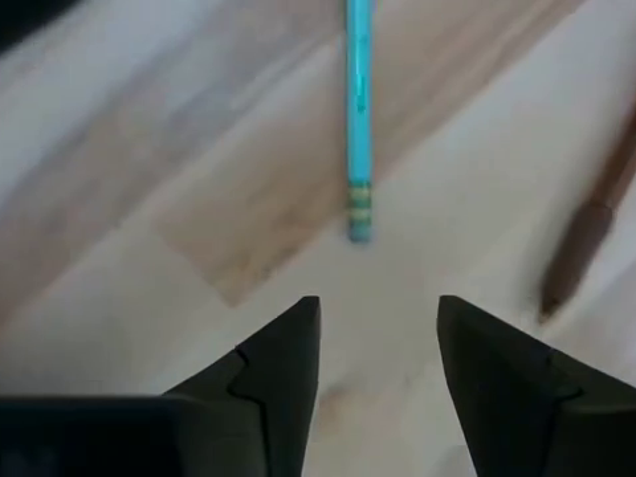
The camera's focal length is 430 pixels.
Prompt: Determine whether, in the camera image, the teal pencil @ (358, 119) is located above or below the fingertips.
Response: Above

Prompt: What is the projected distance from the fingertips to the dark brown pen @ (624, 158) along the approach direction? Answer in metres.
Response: 0.063 m

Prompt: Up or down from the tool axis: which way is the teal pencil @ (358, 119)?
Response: Up

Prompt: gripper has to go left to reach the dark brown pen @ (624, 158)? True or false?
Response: False

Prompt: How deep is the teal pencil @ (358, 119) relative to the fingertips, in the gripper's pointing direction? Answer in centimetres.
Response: 4.6 cm

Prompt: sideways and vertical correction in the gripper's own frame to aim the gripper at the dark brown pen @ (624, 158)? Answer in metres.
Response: 0.094 m to the right; 0.031 m up

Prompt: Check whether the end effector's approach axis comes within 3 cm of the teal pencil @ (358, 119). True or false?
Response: False

